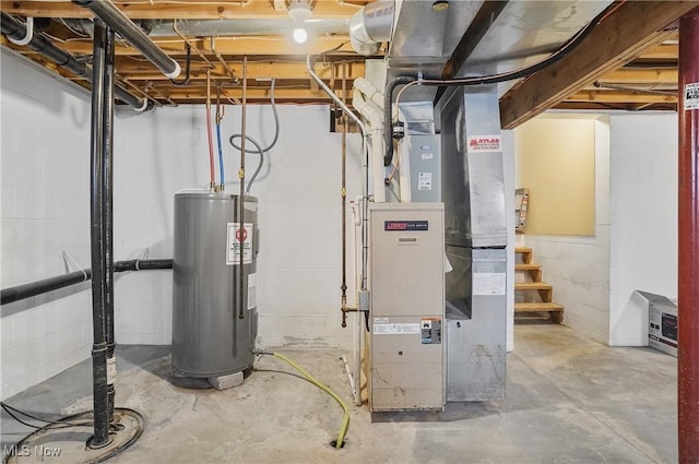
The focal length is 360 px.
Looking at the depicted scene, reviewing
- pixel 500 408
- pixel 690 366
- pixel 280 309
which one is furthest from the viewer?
pixel 280 309

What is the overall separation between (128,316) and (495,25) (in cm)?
374

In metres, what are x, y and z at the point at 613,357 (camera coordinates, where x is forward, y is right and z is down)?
(3.25, 2.35, 1.12)

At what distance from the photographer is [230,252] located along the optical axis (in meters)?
2.63

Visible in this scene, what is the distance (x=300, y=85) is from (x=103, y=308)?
2.40 m

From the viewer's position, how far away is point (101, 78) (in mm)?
1897

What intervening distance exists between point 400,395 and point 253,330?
1.25 metres

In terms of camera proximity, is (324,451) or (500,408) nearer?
(324,451)

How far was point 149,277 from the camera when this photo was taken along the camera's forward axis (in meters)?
3.46

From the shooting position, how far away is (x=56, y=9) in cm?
205

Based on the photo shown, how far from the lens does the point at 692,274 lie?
1585mm

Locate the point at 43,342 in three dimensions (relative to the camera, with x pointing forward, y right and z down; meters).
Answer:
(2.72, -2.29, 0.82)

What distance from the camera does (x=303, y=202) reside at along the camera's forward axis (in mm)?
3504

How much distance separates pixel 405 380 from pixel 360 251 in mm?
863

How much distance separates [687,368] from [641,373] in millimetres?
1618

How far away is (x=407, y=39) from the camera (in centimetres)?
181

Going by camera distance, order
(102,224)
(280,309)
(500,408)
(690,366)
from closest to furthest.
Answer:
(690,366), (102,224), (500,408), (280,309)

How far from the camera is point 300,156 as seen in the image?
3496 millimetres

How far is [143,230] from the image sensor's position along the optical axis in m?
3.47

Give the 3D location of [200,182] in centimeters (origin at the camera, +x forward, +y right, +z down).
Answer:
(348, -142, -47)

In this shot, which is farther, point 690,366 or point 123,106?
point 123,106

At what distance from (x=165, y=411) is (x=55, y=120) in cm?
238

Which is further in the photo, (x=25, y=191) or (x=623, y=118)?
(x=623, y=118)
